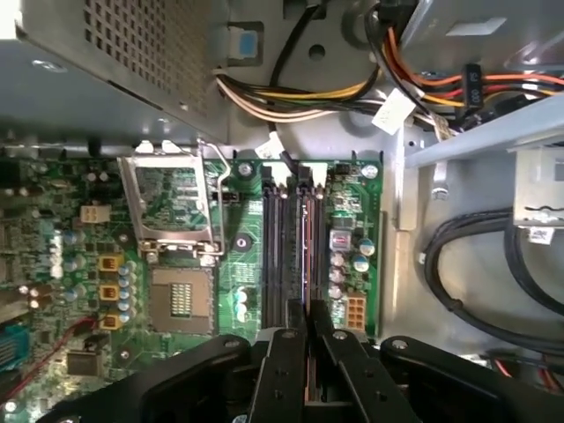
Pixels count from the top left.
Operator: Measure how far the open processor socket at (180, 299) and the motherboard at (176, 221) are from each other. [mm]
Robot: Looks like 48 millimeters.
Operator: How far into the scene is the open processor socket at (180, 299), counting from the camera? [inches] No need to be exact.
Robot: Looks like 8 inches.
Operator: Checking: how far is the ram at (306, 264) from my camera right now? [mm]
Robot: About 195 millimeters from the camera.
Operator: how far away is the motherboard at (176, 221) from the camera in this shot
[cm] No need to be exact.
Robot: Estimated at 21 centimeters.
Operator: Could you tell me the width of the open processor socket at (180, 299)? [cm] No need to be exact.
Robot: About 4 centimeters, judging by the image.
